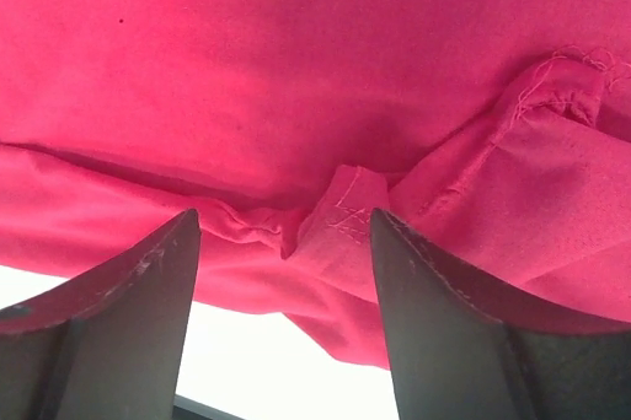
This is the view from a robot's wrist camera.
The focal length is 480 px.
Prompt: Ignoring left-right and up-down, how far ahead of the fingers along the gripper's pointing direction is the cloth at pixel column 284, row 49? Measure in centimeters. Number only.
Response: 5.8

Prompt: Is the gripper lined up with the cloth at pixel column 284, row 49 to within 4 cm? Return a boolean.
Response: true

